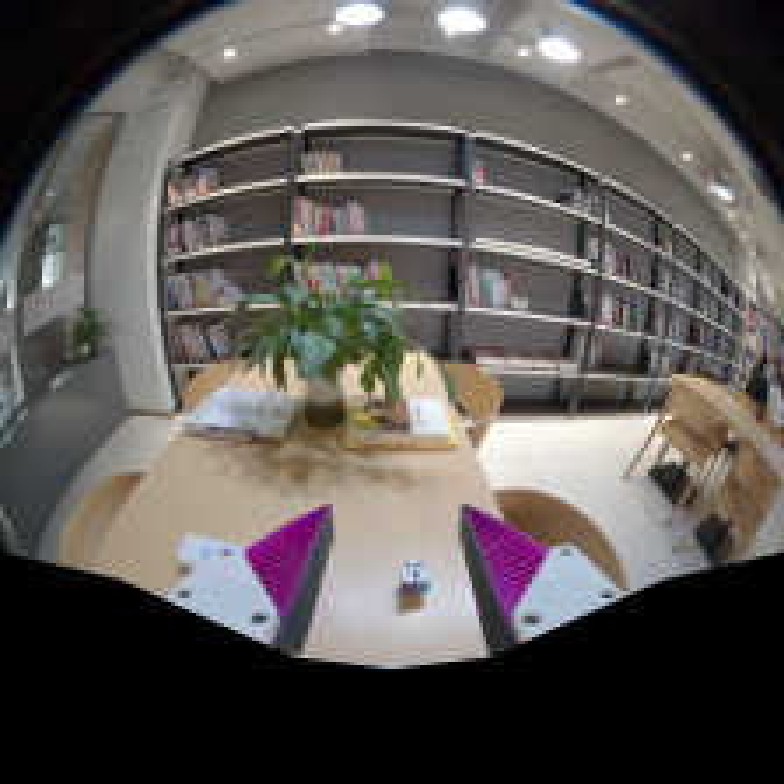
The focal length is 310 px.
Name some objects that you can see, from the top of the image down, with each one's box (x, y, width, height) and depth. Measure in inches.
- green potted plant: [231, 262, 224, 165], 21.4 in
- wooden chair: [182, 360, 52, 53], 35.8 in
- wooden chair: [441, 364, 63, 88], 41.2 in
- book: [186, 388, 112, 53], 24.9 in
- book: [343, 396, 115, 52], 24.5 in
- wooden table: [91, 410, 409, 255], 18.4 in
- wooden chair: [494, 490, 136, 102], 20.0 in

